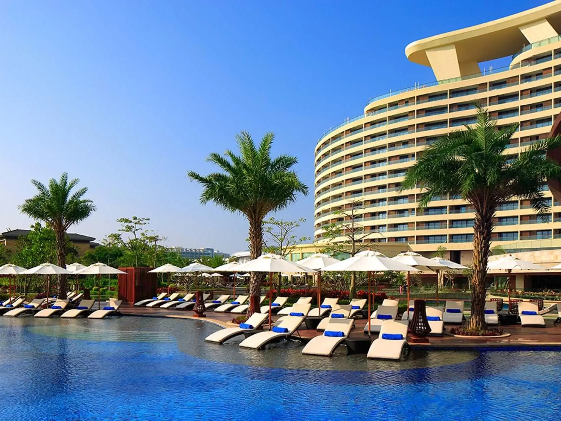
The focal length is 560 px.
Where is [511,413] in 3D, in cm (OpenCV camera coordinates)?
(360, 317, 895)

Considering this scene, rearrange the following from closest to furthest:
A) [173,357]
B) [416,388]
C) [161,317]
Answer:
[416,388] → [173,357] → [161,317]

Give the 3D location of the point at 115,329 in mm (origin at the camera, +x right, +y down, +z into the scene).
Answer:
(-5670, 4086, 19233)

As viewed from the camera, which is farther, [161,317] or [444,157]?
[161,317]

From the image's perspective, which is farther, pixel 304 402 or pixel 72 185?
pixel 72 185

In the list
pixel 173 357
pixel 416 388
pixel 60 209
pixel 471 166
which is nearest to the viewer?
pixel 416 388

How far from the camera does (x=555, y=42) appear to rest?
67049 mm

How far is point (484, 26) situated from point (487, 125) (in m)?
64.4

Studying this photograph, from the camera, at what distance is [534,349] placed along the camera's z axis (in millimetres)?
14946

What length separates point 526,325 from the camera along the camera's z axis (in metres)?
19.8

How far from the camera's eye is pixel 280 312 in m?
22.7

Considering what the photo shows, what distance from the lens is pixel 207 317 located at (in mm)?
23034

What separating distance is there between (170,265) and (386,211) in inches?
2099

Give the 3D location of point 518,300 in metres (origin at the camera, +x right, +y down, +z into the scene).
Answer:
(12.49, 4.73, 30.12)

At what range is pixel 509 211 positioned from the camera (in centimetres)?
6883

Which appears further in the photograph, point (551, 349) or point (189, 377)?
point (551, 349)

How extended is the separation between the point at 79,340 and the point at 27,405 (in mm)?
7596

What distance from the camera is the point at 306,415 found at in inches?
338

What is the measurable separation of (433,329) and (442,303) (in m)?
14.4

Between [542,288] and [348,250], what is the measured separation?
22.4m

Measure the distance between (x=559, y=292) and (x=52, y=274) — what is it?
95.5ft

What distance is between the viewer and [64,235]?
32.5 meters

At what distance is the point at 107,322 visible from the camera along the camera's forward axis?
70.6ft
